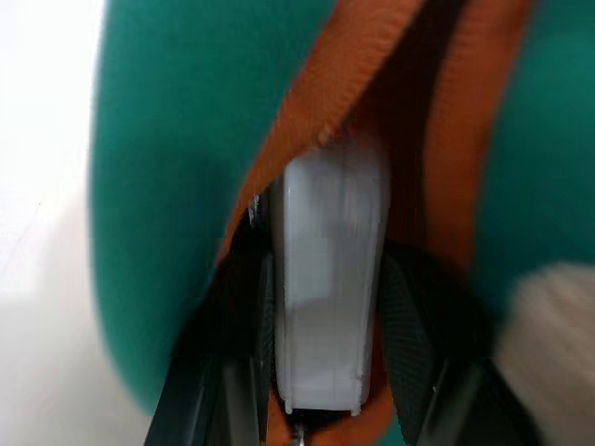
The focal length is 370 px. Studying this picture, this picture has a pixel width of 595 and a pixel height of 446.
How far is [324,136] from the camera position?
0.069 metres

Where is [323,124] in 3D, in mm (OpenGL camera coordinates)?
(5, 18, -67)

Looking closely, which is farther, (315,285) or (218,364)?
(315,285)

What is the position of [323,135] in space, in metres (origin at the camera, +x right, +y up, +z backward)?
(0.005, 0.017, -0.069)

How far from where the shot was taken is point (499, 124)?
0.060 m

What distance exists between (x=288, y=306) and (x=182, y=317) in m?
0.032

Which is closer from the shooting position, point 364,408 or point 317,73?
point 317,73

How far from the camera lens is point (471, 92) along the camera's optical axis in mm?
61

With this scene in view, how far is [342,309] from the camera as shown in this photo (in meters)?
0.088

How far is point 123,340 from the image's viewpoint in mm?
63

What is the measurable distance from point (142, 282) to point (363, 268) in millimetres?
46

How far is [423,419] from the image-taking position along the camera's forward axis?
0.063 m

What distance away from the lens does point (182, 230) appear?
6.2cm

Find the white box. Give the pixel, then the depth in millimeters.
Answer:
[330,280], 84 millimeters

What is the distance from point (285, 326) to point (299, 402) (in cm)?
2.9

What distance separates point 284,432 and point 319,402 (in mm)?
19

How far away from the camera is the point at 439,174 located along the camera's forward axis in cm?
6.7

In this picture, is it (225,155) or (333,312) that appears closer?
(225,155)
